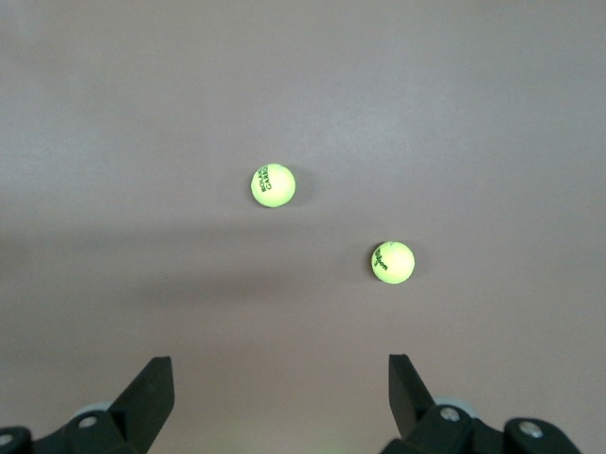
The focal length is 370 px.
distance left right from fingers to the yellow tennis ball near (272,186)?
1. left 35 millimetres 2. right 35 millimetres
1
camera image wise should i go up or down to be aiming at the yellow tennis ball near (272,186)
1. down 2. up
2
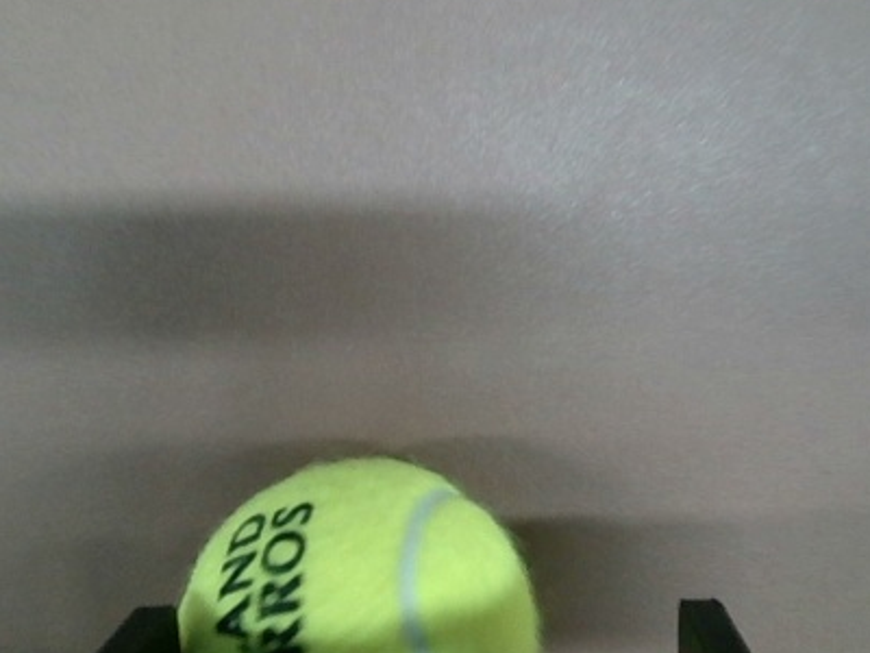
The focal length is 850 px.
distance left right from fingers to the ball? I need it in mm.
left 10 millimetres
